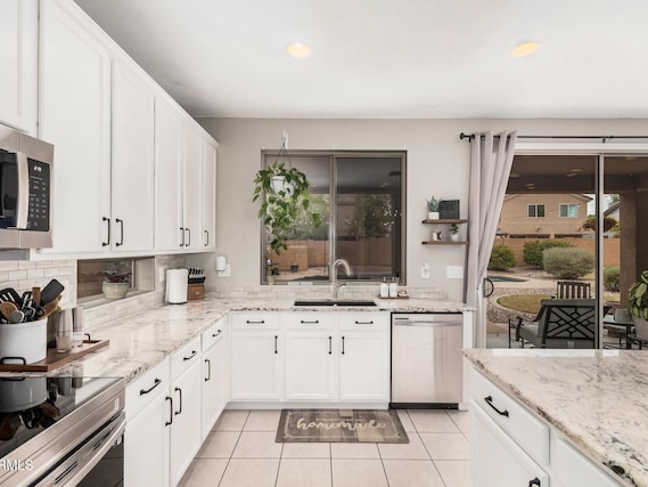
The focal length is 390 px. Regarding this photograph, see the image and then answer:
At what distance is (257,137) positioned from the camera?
3.98 m

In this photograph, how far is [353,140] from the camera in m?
4.03

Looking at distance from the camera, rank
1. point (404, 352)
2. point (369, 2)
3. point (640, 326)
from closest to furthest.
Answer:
point (369, 2), point (404, 352), point (640, 326)

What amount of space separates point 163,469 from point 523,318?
3687 mm

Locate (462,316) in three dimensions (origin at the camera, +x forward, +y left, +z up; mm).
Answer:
(3385, -1190, -625)

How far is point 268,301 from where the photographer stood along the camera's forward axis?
145 inches

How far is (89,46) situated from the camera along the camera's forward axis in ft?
5.83

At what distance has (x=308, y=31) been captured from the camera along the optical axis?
7.85 ft

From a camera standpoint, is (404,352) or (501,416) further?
(404,352)

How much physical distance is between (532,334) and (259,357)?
9.09 feet

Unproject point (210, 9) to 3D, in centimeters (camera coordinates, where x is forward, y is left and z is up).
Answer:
(214, 63, 128)

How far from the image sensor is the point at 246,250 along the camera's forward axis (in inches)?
157

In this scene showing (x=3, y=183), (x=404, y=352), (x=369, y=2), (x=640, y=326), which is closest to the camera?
(x=3, y=183)

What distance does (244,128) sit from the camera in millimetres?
3975

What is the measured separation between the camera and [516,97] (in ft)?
11.4

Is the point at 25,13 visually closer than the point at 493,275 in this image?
Yes

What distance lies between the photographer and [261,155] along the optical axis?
3992mm

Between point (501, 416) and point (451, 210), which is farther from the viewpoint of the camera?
point (451, 210)

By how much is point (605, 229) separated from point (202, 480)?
4363 millimetres

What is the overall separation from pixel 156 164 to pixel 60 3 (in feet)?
3.61

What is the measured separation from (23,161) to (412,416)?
10.4 feet

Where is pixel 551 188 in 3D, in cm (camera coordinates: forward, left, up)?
(414, -238, 57)

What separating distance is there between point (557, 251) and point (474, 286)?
1.05 m
